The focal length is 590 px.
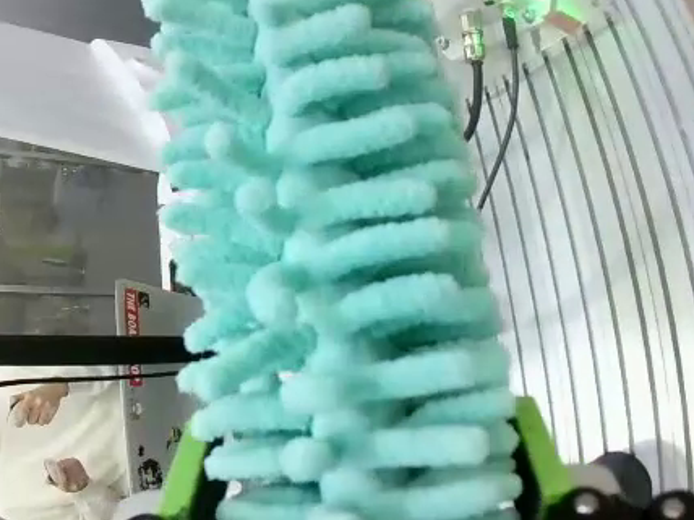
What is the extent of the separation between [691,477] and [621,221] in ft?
0.751

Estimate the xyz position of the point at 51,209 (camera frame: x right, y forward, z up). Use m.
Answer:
(-1.102, 2.016, 0.192)

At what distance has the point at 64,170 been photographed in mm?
2044

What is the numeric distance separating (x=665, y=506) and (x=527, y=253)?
1.618 ft

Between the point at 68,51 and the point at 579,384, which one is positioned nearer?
the point at 579,384

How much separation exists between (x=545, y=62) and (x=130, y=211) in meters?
1.922

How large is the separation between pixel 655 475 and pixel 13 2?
2.582 metres

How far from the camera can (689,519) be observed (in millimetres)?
86

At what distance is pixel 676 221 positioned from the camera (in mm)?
449

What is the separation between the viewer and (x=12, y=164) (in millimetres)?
1941

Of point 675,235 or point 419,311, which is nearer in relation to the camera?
point 419,311

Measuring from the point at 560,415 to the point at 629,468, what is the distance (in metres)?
0.095

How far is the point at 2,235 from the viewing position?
190.8cm

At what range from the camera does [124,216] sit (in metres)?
2.176

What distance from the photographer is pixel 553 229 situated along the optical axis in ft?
1.795

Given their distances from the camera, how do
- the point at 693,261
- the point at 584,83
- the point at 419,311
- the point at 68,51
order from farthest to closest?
1. the point at 68,51
2. the point at 584,83
3. the point at 693,261
4. the point at 419,311

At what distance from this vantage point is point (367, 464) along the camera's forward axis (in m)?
0.097

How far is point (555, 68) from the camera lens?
0.564 m

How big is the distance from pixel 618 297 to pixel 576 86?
0.692 feet

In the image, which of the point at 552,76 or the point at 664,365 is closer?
the point at 664,365

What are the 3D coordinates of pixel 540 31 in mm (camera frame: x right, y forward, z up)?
(201, 550, 230)

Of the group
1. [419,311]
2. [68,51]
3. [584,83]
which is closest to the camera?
[419,311]

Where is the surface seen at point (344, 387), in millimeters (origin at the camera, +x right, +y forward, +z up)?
(0, 100, -22)
